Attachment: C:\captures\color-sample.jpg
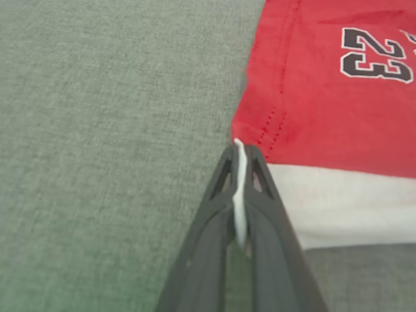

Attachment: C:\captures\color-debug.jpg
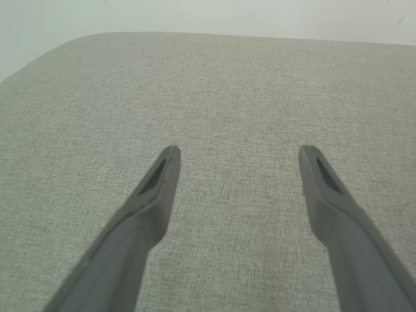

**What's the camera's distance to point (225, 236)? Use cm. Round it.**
Approx. 19 cm.

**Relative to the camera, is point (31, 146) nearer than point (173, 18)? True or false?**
True.

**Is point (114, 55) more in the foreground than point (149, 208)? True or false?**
False.

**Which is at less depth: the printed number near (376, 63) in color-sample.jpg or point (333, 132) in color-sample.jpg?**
Point (333, 132) in color-sample.jpg.

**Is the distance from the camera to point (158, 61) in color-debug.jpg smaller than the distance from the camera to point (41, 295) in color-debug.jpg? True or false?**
False.

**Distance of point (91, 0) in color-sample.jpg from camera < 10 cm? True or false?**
False.

